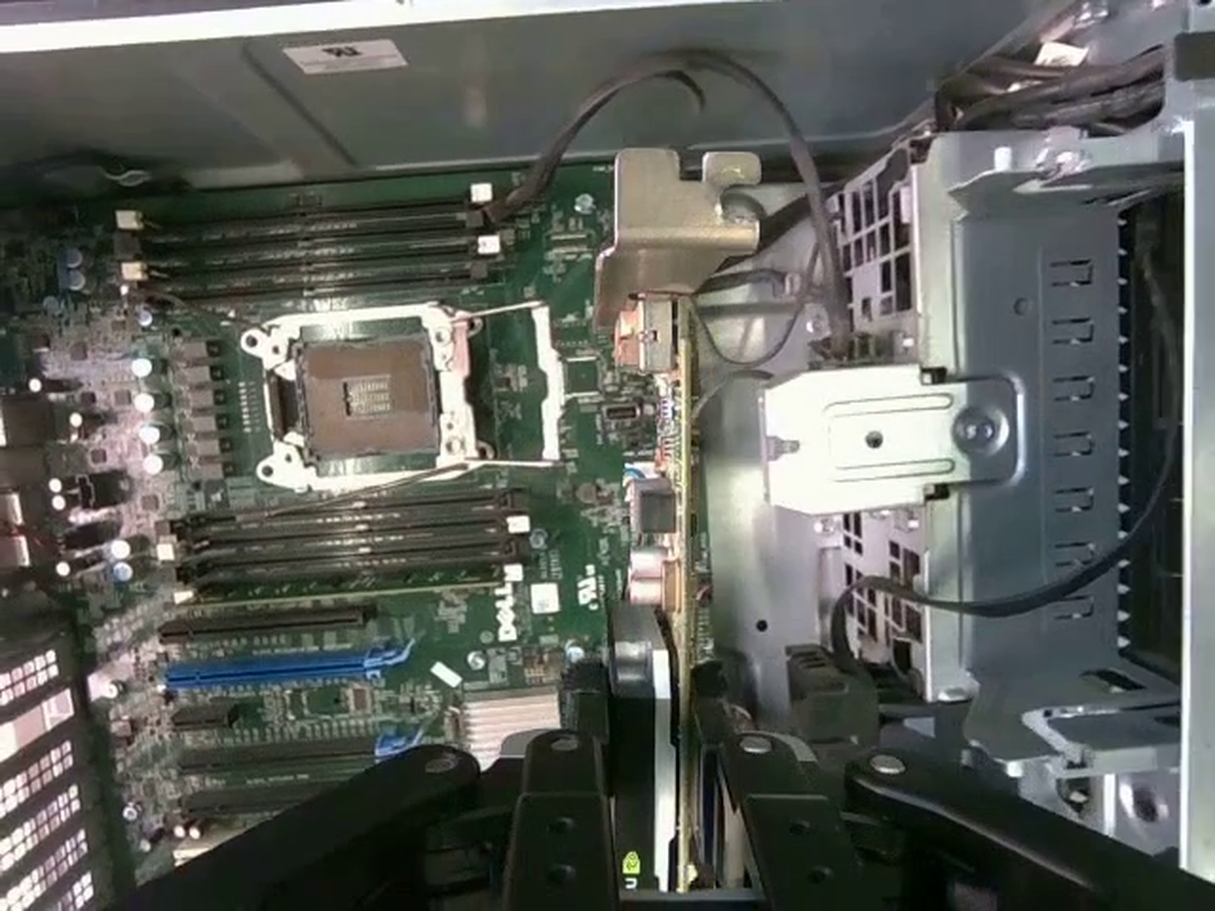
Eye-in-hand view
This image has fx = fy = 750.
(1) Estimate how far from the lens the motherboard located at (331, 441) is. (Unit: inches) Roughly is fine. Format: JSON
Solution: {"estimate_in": 13}
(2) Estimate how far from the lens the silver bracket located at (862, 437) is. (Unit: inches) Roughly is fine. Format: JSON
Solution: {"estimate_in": 10}
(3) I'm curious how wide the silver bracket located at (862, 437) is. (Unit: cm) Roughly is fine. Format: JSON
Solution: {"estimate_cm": 5}
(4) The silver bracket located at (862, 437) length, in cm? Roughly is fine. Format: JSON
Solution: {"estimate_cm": 9}
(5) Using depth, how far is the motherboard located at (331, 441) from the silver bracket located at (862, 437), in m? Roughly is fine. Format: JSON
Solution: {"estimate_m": 0.22}
